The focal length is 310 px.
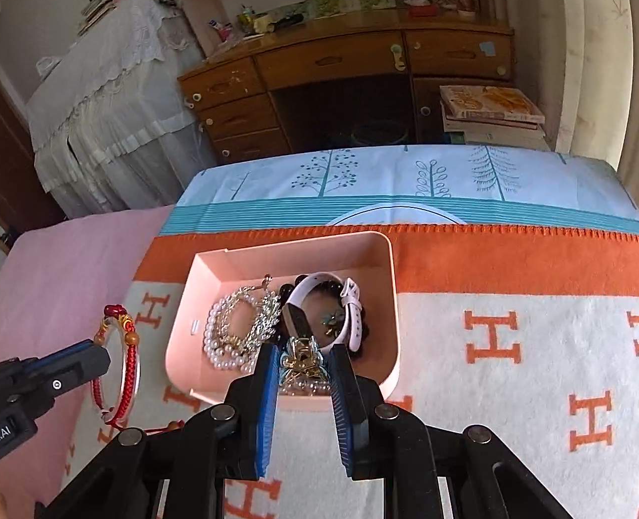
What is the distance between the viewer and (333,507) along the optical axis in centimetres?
15.9

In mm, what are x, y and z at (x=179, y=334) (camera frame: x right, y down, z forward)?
(-118, 62, 233)

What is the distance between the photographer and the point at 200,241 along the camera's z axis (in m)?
0.36

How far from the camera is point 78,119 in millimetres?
1106

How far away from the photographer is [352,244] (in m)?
0.25

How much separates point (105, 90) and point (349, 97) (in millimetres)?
1119

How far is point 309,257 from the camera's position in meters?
0.27

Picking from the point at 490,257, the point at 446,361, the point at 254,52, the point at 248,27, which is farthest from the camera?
the point at 248,27

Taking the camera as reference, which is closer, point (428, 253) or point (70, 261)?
point (428, 253)

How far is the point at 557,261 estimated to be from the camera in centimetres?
22.4

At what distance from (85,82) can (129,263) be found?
1245 mm

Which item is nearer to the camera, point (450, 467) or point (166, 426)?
point (450, 467)

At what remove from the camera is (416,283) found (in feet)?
0.83

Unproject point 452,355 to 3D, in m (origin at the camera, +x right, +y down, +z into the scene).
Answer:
(0.101, 0.071, 0.207)

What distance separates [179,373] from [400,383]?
0.17m

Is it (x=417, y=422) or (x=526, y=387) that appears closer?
(x=417, y=422)

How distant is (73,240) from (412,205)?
41.44 inches

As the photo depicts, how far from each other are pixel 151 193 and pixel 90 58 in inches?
33.52

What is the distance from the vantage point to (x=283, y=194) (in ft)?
1.24

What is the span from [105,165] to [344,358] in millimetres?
1661

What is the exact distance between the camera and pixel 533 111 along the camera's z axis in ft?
1.81

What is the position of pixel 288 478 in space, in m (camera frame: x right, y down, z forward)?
(-0.020, 0.157, 0.179)

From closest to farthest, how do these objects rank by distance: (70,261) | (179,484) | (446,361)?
(179,484), (446,361), (70,261)
